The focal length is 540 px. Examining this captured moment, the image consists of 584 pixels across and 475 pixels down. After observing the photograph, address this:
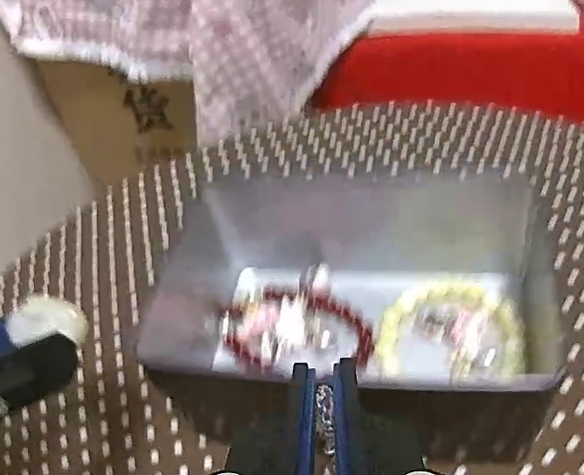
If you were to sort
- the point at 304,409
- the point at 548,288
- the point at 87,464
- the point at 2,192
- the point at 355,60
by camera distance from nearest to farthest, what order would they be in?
the point at 304,409 < the point at 548,288 < the point at 87,464 < the point at 2,192 < the point at 355,60

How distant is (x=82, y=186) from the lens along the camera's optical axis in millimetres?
1171

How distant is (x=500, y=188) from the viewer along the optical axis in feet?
0.68

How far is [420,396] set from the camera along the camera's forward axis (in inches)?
6.26

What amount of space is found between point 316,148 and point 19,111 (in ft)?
2.76

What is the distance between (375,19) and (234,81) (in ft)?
1.82

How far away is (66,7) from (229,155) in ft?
2.27

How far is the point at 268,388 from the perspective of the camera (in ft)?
0.57

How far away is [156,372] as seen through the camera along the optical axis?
182 mm

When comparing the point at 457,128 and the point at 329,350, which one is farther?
the point at 457,128

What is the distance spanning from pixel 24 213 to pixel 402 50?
0.91 metres

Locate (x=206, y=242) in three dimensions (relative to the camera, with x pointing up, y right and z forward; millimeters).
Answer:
(-2, -38, 238)

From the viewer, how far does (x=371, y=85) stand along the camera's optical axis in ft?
4.20

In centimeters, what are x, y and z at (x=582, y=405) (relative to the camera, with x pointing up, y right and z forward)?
(-7.1, 12.3, 19.8)

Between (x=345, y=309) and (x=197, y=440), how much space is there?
91 millimetres

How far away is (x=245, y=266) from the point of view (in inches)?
10.69

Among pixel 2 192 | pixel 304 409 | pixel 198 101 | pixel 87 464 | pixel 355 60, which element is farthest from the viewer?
pixel 355 60

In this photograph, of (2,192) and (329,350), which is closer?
(329,350)

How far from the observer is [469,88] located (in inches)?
48.93

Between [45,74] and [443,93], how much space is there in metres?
0.92

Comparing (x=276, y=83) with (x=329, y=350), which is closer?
(x=329, y=350)

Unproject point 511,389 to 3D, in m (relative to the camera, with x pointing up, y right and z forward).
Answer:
(-0.045, 0.065, 0.147)

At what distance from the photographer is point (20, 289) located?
31.8cm
